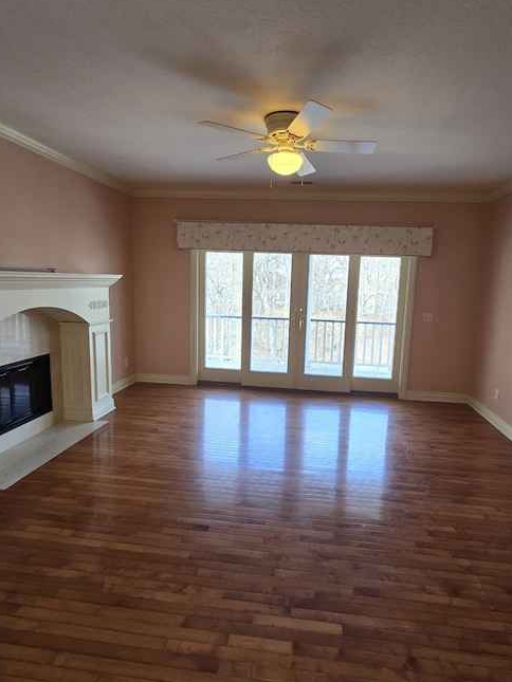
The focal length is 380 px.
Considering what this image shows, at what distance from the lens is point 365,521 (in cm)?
244

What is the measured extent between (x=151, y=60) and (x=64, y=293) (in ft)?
7.26

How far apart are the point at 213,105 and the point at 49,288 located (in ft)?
6.62

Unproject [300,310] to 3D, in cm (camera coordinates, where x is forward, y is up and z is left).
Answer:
(516, 42, -62)

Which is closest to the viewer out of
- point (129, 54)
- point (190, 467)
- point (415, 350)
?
point (129, 54)

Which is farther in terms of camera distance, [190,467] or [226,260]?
[226,260]

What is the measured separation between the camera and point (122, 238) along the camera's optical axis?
5000mm

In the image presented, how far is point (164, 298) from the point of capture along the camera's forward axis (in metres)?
5.34

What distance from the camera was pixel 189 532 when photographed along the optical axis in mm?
2349

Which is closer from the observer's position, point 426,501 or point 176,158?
point 426,501

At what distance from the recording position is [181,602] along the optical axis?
1845 mm

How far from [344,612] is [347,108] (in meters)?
2.85

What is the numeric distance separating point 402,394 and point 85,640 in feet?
14.3

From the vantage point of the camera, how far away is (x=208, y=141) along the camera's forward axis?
313cm

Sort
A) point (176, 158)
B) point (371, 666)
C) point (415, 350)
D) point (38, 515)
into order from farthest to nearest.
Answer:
point (415, 350)
point (176, 158)
point (38, 515)
point (371, 666)

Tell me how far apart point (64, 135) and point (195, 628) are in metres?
3.55

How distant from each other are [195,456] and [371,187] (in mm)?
3621

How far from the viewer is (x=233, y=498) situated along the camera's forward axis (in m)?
2.71

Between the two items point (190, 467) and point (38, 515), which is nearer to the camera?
point (38, 515)

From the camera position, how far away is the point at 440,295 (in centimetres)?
475

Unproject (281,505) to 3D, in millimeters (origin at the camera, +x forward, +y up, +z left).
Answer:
(2621, -1116, -184)

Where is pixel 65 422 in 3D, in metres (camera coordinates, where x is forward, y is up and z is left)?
(4.10, -0.83, 1.95)

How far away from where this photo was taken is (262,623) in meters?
1.73
